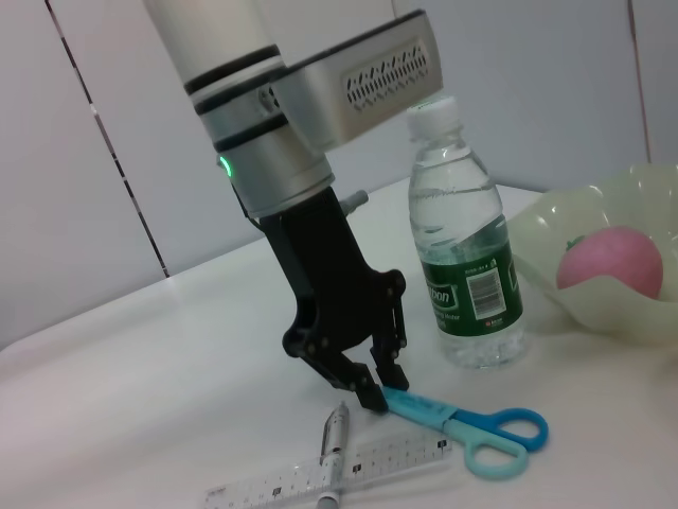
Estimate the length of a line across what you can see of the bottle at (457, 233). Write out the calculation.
Real span ~ 5.7 cm
Opposite edges: (415, 244), (506, 222)
Span in pixels = sqrt((506 - 415)**2 + (244 - 222)**2) = 94 px
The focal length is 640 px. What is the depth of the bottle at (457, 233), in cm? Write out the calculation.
Depth = focal length * real span / span in pixels = 640 * 5.7 / 94 = 38.8 cm
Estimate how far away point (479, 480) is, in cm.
34.4
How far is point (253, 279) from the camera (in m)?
0.730
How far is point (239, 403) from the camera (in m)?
0.488
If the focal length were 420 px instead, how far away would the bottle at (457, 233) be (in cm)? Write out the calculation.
Depth = focal length * real span / span in pixels = 420 * 5.7 / 94 = 25.5 cm
